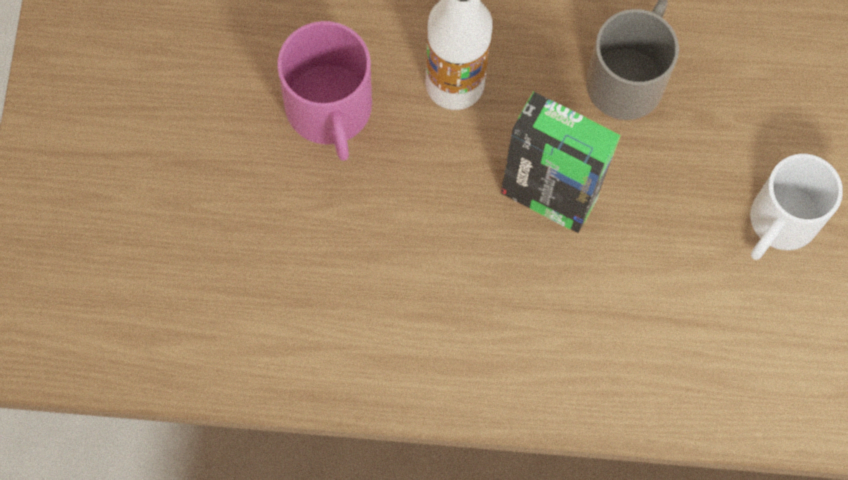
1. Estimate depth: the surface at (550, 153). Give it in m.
1.43 meters
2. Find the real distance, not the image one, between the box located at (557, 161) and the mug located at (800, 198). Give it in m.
0.30 meters
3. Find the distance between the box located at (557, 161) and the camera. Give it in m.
1.44 meters
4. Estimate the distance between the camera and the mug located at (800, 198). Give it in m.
1.59 meters
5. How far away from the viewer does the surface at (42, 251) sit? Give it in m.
1.57 meters
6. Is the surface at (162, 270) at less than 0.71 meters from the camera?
No
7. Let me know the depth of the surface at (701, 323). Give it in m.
1.56 meters
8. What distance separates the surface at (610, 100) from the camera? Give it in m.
1.59 meters
